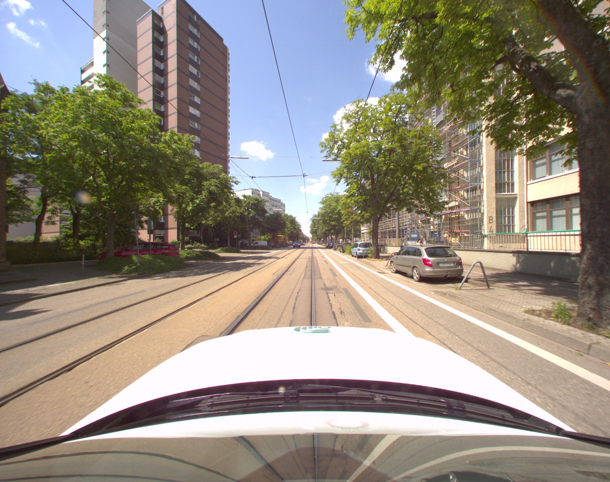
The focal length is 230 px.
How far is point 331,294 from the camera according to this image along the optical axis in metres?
6.66

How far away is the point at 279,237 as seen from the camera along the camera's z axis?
246 ft

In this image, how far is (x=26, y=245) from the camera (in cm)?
1868

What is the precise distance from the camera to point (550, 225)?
676 inches

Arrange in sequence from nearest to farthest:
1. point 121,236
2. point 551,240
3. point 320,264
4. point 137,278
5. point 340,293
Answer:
1. point 340,293
2. point 137,278
3. point 320,264
4. point 551,240
5. point 121,236

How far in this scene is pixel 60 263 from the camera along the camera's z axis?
15.9 meters

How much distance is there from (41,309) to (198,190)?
62.9ft

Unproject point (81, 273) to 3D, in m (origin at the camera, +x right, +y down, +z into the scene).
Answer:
(-11.25, 1.60, 11.77)

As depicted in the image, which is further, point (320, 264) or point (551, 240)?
point (551, 240)

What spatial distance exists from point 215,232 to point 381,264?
3649cm

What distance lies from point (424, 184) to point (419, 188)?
57.6 inches

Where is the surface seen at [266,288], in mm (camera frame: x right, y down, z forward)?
(-1290, 1580, 7713)

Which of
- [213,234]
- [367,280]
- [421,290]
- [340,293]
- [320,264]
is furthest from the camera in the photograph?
[213,234]

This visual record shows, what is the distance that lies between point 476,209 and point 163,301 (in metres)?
24.3

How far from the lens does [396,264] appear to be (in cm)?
1133

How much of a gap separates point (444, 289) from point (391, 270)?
16.3 feet

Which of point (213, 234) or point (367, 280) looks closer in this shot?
point (367, 280)

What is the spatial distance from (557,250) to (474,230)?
5.21 m

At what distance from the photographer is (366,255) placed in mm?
21662

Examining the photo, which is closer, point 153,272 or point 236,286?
point 236,286

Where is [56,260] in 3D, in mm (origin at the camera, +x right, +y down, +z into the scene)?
(-16780, 1275, 15818)

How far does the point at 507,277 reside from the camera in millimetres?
8582

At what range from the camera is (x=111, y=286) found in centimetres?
934
